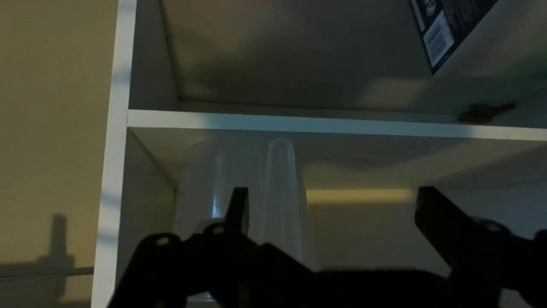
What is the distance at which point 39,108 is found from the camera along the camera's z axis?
0.59 m

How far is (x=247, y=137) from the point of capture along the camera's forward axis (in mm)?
250

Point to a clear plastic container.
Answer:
(256, 171)

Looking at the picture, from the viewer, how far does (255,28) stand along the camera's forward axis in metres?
0.41

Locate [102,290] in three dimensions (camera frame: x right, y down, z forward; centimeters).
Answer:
(-10.8, 8.5, 19.8)

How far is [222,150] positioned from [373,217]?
468 mm

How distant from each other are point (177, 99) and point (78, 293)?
375 millimetres

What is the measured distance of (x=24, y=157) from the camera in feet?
1.86

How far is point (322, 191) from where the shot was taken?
0.62 m

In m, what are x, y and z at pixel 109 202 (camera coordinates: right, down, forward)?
(-0.111, 0.032, 0.211)

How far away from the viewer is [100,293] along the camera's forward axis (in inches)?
7.77

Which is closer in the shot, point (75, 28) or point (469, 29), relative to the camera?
point (469, 29)

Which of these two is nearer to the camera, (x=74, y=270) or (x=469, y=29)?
(x=469, y=29)

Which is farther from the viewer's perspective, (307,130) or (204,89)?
(204,89)

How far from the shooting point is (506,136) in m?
0.29

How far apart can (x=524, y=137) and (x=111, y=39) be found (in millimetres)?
694

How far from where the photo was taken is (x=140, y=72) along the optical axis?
10.69 inches

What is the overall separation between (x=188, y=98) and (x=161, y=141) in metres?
0.38
